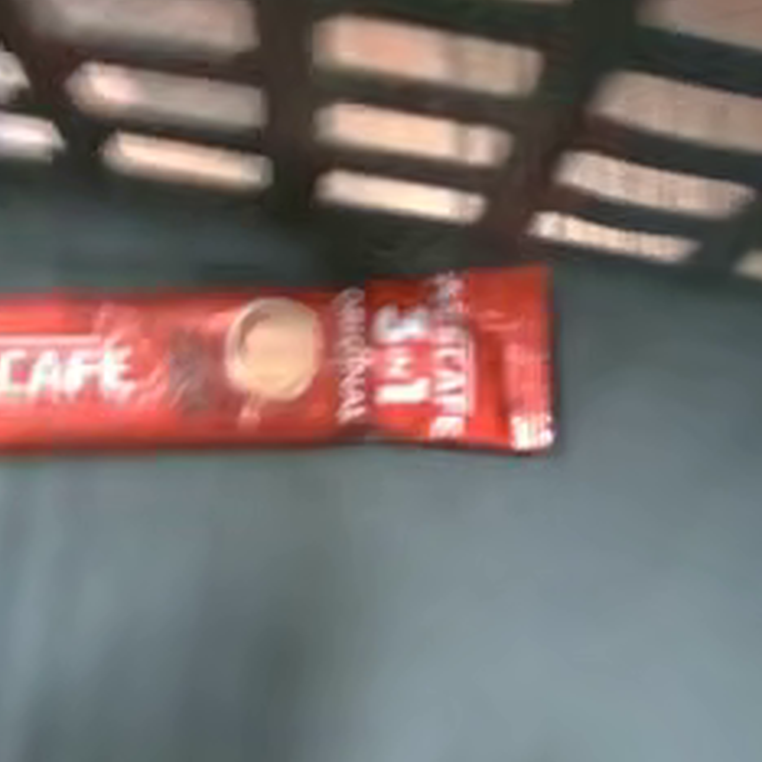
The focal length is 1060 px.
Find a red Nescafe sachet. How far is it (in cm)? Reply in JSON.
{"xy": [141, 372], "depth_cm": 19.1}
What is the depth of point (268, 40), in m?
0.140
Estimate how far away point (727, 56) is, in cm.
12.3
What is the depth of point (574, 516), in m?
0.205
